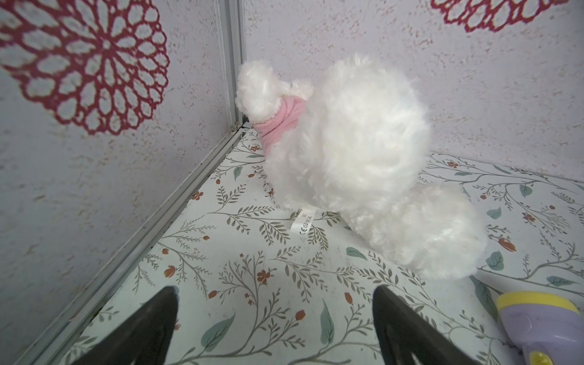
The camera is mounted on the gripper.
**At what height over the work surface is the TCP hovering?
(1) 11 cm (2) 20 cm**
(1)

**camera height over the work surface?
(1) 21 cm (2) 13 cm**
(1)

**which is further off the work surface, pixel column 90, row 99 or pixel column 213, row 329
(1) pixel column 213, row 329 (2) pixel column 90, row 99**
(2)

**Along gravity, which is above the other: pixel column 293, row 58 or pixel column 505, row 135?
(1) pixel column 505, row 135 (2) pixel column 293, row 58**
(2)

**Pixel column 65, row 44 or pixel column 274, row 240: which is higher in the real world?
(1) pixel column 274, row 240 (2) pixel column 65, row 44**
(2)

